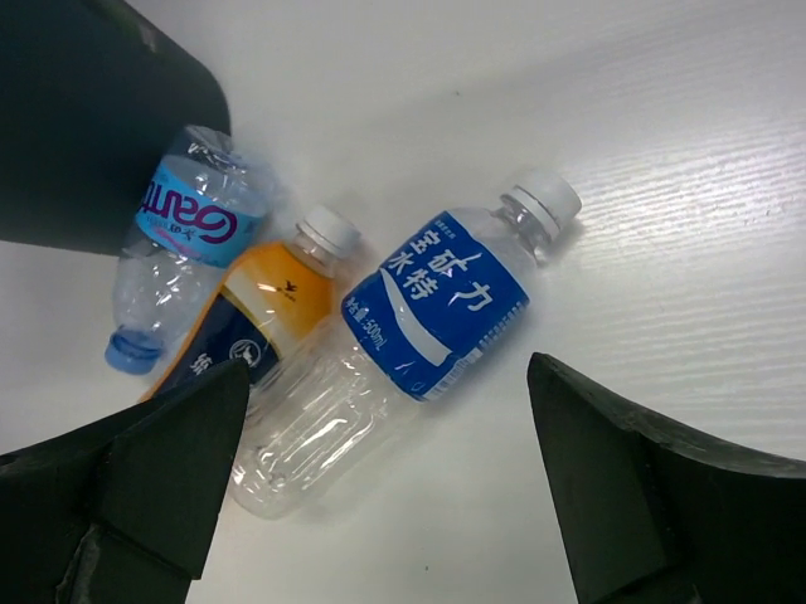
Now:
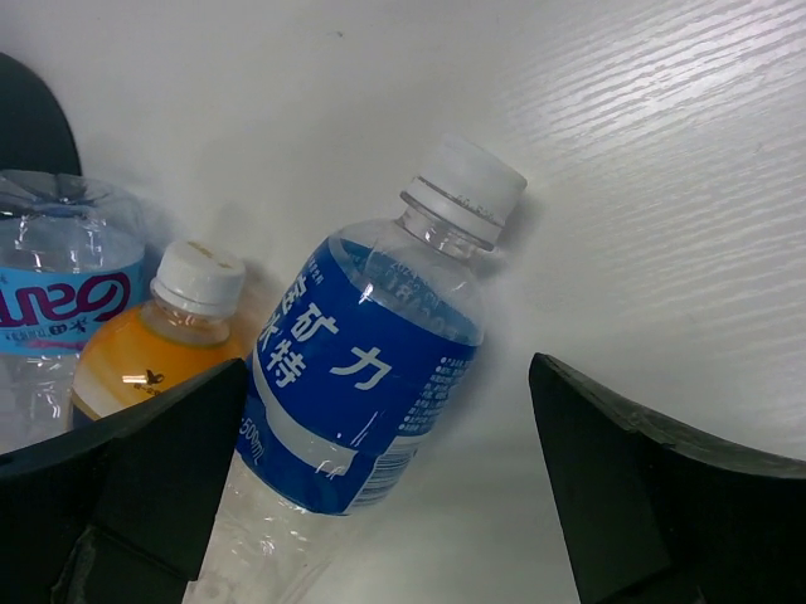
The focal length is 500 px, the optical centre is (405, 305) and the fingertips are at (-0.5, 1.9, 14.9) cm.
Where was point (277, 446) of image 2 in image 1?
[400, 338]
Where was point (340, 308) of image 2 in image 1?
[470, 255]
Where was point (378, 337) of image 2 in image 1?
[490, 279]
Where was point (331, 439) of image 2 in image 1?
[439, 339]
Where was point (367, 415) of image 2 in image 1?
[466, 328]
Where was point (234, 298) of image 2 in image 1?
[349, 249]
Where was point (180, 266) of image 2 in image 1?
[323, 214]
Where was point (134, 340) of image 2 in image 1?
[279, 257]
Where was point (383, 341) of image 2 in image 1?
[493, 282]
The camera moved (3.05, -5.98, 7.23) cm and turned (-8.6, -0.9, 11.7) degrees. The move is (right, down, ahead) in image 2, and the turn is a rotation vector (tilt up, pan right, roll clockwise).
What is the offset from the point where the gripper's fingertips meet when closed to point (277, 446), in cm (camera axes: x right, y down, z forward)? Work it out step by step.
Same point in image 1: (400, 338)
Lens distortion: small
With the camera's turn undone = (400, 338) rotated by (8.6, 0.9, -11.7) degrees = (407, 263)
Parallax in y = 263 - 446 = -183 px
Pixels from centre = 263 - 305 = -42 px
Depth = (focal length * move down - pixels from centre * move ahead) / parallax = (500 * (-5.98) - (-42) * 7.23) / (-183) = (-2990 - (-303.66)) / (-183) = -2686.34 / (-183) = 14.7 cm
Right of the camera = (x - centre x) * depth / focal length = (277 - 405) * 14.7 / 500 = -3.8 cm
Down from the camera = (y - centre y) * depth / focal length = (446 - 305) * 14.7 / 500 = 4.1 cm
Offset = (right, down, depth) - fingertips = (-3.8, 4.1, 14.7) - (-0.5, 1.9, 14.9) = (-3.3, 2.2, -0.2) cm
Is that point where the fingertips would close? maybe
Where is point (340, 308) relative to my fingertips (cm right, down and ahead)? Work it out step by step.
Same point in image 1: (470, 255)
Lens distortion: small
With the camera's turn undone = (470, 255) rotated by (8.6, 0.9, -11.7) degrees = (460, 164)
Parallax in y = 164 - 308 = -144 px
Pixels from centre = 164 - 305 = -141 px
Depth = (focal length * move down - pixels from centre * move ahead) / parallax = (500 * (-5.98) - (-141) * 7.23) / (-144) = (-2990 - (-1019.43)) / (-144) = -1970.57 / (-144) = 13.7 cm
Right of the camera = (x - centre x) * depth / focal length = (340 - 405) * 13.7 / 500 = -1.8 cm
Down from the camera = (y - centre y) * depth / focal length = (308 - 305) * 13.7 / 500 = 0.1 cm
Offset = (right, down, depth) - fingertips = (-1.8, 0.1, 13.7) - (-0.5, 1.9, 14.9) = (-1.3, -1.8, -1.2) cm
Is that point where the fingertips would close? no
